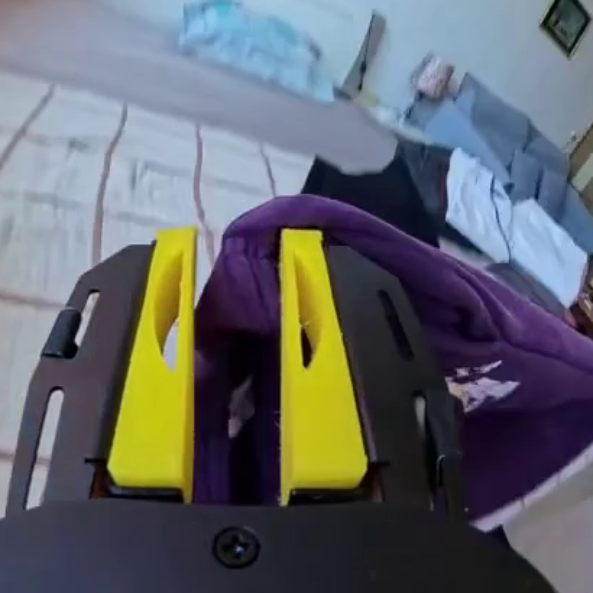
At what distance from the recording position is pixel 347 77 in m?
2.394

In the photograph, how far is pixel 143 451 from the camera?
67 millimetres

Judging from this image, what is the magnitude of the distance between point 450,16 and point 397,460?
10.328 ft

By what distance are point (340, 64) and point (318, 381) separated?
2.698 meters

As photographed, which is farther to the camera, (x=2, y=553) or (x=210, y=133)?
(x=210, y=133)

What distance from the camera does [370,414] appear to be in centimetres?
7.9

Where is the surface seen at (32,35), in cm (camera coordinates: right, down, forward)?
(-84.8, -85.2, 96.1)

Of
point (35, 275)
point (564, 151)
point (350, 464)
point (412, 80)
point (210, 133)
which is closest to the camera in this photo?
point (350, 464)

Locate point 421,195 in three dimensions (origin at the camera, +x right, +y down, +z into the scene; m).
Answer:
(0.352, -0.265, 1.087)

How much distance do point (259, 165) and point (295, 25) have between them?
1631 millimetres

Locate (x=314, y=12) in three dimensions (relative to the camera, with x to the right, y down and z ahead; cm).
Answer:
(17.5, -166.4, 205.6)

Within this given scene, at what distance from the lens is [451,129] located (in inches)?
97.47

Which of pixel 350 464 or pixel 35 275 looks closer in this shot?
pixel 350 464

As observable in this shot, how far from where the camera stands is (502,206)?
114.5 centimetres

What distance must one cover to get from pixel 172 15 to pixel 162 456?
2.393 metres

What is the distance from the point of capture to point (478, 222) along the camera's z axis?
1.073 meters

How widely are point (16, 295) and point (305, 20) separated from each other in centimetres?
235.5

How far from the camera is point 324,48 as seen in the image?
2.225 meters

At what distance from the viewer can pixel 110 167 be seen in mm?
706

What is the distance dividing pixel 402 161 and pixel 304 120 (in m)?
0.543

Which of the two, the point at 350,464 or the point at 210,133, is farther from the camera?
the point at 210,133

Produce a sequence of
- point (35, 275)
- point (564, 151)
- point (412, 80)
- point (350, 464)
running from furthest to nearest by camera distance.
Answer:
point (564, 151) > point (412, 80) > point (35, 275) > point (350, 464)

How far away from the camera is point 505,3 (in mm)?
2321
